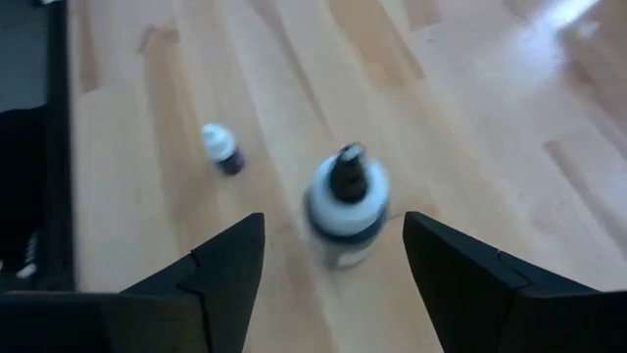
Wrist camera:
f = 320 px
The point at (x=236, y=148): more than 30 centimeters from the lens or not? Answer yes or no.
no
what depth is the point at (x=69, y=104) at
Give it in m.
0.255 meters
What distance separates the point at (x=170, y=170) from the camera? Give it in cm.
22.5 centimeters
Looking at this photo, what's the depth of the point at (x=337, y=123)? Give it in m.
0.232 meters
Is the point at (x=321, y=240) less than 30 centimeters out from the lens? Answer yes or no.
yes
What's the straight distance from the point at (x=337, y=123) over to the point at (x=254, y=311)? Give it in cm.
13.6 centimeters
